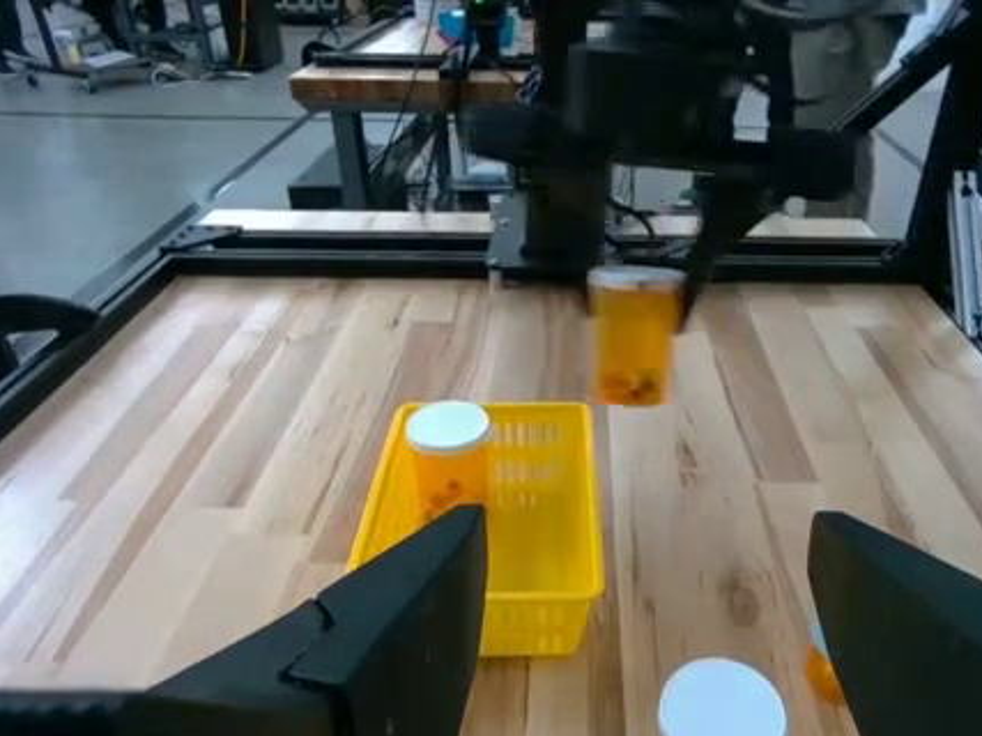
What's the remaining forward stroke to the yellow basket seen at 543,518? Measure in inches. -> 11.7 in
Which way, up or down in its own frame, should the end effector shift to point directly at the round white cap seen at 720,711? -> down
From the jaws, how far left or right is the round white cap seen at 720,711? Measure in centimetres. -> 3.6 cm to the right
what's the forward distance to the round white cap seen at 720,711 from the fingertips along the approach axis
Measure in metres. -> 0.118 m
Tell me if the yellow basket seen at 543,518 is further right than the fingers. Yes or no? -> no
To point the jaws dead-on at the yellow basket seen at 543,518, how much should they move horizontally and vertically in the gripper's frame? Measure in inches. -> 1.5 in to the left, 5.9 in down
